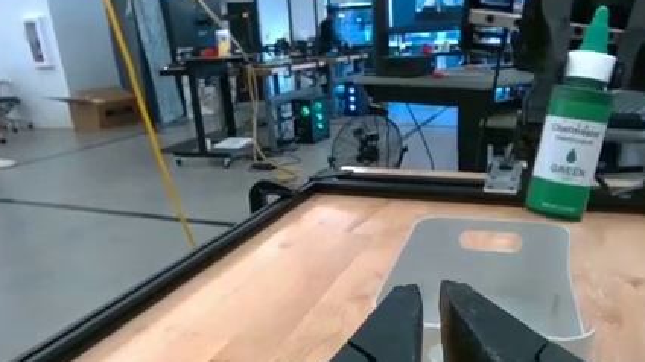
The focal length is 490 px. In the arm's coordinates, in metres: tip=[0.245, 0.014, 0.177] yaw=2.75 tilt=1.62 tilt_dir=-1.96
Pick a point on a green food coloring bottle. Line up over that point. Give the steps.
Green food coloring bottle: at (569, 128)
Where the gripper would land: below the picture
Gap right in the picture ≈ 0.094 m
Gap up in the picture ≈ 0.177 m
Picture right, in the arm's axes = (cos(yaw), sin(yaw)) = (cos(2.75), sin(2.75)) = (-0.924, 0.382)
Picture up, in the arm's axes = (-sin(yaw), cos(yaw)) = (-0.382, -0.924)
Move = gap right * picture right + gap up * picture up = 0.094 * (-0.924, 0.382) + 0.177 * (-0.382, -0.924) = (-0.154, -0.128) m
Target = tip + move = (0.245, 0.014) + (-0.154, -0.128) = (0.091, -0.114) m
Length of the move = sqrt((-0.154)^2 + (-0.128)^2) = 0.200 m
Already lined up (within 0.02 m)? 0.200 >= 0.02, so no
